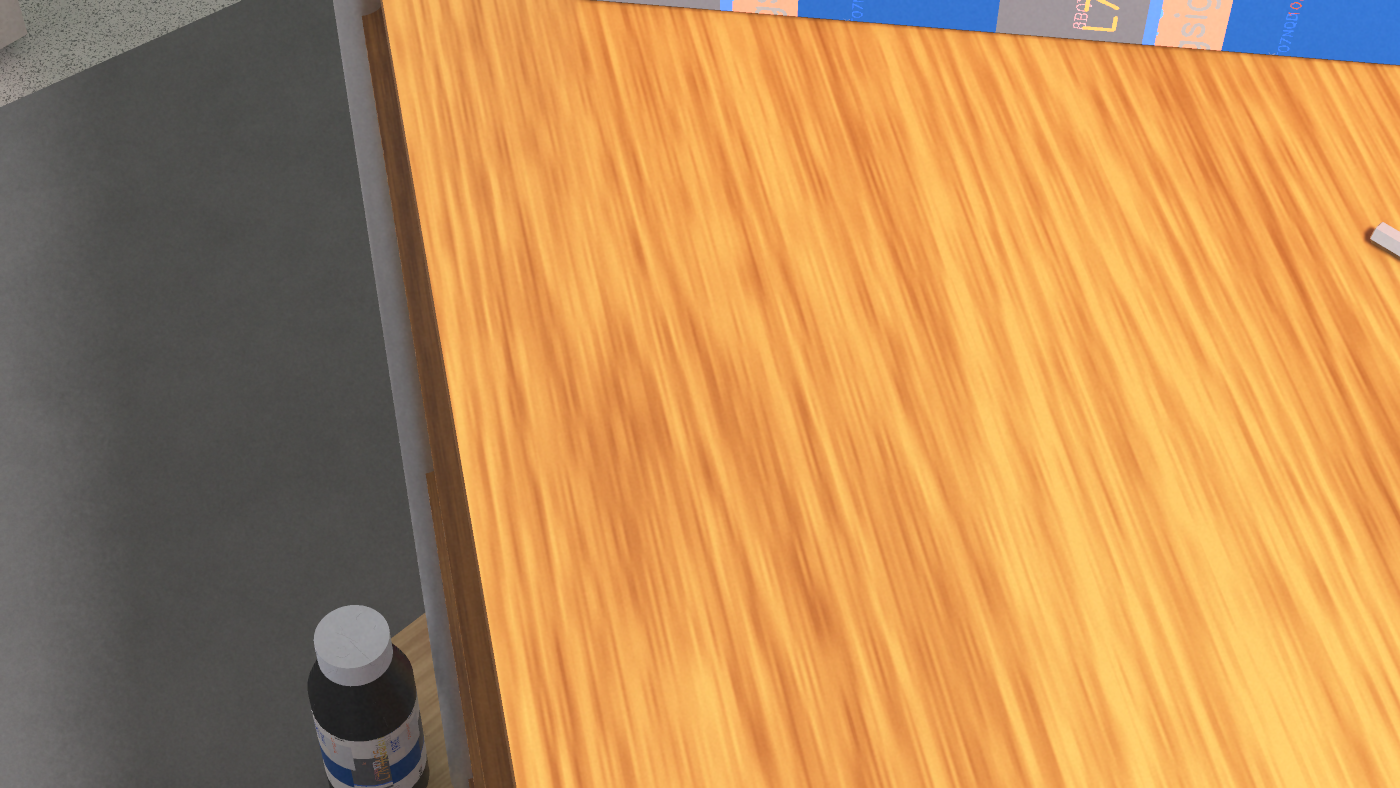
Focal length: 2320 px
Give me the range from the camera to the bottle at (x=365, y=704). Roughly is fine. About 93 centimetres.
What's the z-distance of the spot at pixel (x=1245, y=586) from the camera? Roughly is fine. The spot at pixel (x=1245, y=586) sits about 28 centimetres away.
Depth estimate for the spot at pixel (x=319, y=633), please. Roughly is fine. That's 92 centimetres.
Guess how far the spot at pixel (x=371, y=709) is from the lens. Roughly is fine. Roughly 93 centimetres.
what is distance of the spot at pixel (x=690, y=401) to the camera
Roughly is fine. Estimated at 30 centimetres.
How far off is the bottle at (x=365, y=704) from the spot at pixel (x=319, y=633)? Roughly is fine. About 3 centimetres apart.
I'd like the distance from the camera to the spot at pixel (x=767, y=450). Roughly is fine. Depth: 29 centimetres.
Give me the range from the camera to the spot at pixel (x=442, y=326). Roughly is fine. 30 centimetres.
